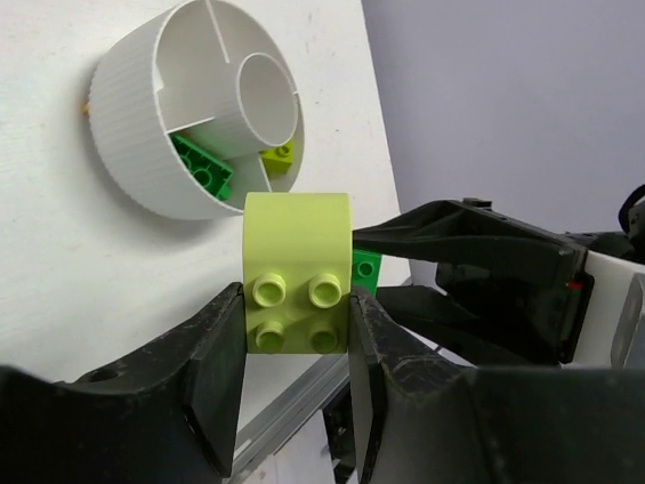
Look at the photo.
Checking: how far is the surface at (442, 320) from my camera right now (centimetres)?
26.0 cm, roughly.
Which object lies further away from the lens, the surface at (75, 298) or the surface at (199, 327)?
The surface at (75, 298) is deeper.
Please estimate how far the surface at (266, 386) lies from the surface at (38, 155). Give it in centimetres.
Roughly 29.4 cm in a straight line.
How far into the scene is the surface at (409, 218), counting from the camera (centimetres)?
Around 28.1 cm.
Does the camera see the surface at (266, 386) from a shorter distance than the surface at (38, 155)?
No
camera to the surface at (71, 198) distance pls
Give it in centimetres.
The surface at (71, 198) sits about 30.2 cm away.
dist the surface at (75, 298) to the surface at (71, 198) (centimetres)?
~6.9 cm
